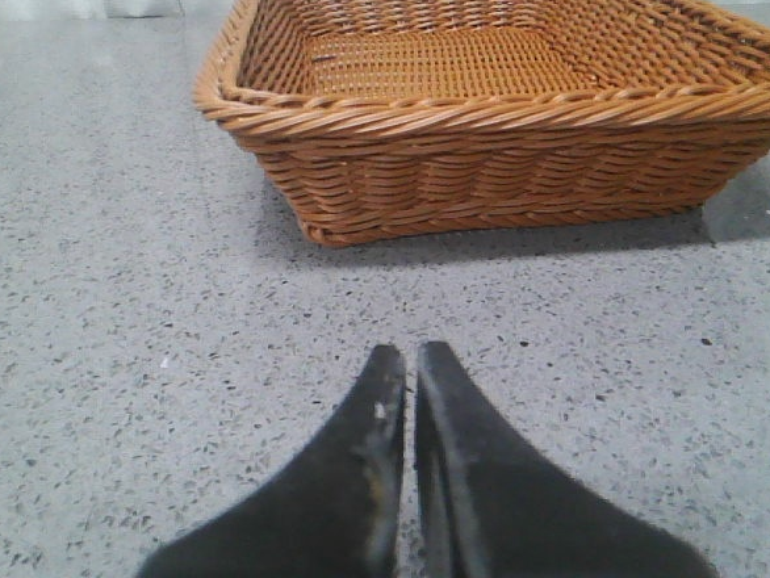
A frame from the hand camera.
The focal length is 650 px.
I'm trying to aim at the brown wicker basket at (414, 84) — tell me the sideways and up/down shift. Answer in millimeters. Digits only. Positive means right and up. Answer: (9, 19)
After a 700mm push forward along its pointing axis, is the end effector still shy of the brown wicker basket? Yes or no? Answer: No
